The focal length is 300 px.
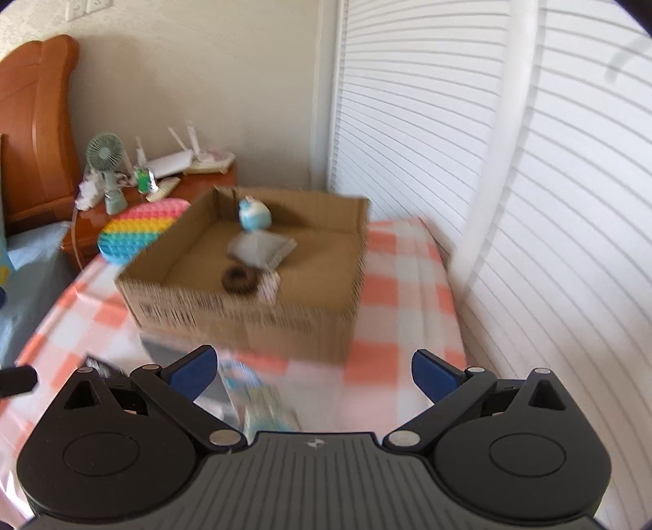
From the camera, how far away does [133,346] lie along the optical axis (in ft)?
0.993

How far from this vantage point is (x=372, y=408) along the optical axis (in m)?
0.259

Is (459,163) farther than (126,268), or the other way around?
(459,163)

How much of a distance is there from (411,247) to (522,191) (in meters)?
0.213

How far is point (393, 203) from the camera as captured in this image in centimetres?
63.8

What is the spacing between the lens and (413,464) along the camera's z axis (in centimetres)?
4.8

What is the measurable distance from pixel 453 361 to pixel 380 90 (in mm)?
604

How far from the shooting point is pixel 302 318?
249 millimetres

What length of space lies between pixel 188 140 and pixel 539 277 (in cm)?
100.0

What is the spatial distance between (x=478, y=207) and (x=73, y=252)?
843mm

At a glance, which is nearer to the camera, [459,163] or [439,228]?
[459,163]

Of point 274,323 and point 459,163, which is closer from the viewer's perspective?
point 274,323

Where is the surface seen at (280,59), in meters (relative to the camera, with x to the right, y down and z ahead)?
(-0.106, -0.696, 0.777)

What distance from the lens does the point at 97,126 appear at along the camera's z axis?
72.5cm

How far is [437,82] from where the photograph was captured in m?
0.396

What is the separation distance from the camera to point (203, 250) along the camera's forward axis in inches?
16.52

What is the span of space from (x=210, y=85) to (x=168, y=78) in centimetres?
14.3

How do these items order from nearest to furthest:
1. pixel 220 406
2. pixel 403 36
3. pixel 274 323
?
pixel 220 406
pixel 274 323
pixel 403 36

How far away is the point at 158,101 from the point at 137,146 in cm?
16.8

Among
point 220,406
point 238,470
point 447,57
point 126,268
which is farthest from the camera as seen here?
point 447,57

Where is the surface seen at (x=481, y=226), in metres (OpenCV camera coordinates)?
(0.209, -0.066, 0.334)

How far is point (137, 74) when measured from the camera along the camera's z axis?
0.673 m

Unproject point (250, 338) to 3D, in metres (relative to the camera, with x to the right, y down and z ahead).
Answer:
(-0.060, 0.057, 0.282)
